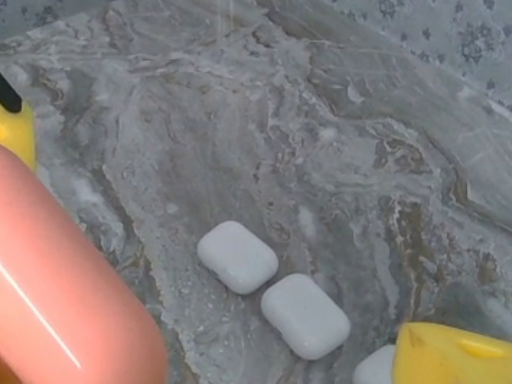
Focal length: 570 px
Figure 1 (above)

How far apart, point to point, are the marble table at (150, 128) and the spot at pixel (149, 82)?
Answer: I'd say 75 millimeters.
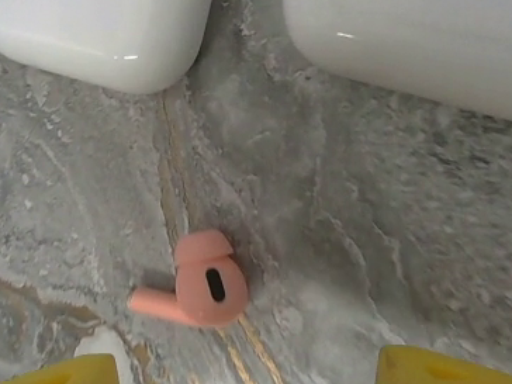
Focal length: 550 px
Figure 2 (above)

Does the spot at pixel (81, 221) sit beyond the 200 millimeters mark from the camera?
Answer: No.
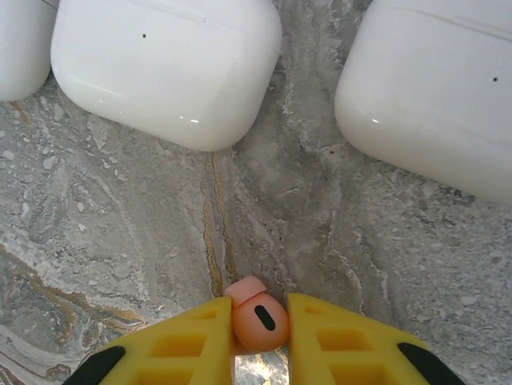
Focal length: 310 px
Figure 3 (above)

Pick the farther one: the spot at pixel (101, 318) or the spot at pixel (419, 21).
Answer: The spot at pixel (101, 318) lies farther out.
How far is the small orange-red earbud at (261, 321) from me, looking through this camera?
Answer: About 82 millimeters.
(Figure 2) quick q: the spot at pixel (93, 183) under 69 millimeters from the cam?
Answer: No.
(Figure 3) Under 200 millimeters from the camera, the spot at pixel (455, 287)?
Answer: Yes.
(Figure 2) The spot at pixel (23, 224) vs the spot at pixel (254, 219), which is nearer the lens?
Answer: The spot at pixel (254, 219), by the look of it.
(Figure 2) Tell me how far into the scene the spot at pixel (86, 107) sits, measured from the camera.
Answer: It's about 139 millimeters away.
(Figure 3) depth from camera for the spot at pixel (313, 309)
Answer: 81 millimeters or so.
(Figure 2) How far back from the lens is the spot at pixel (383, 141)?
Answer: I'd say 112 millimeters.
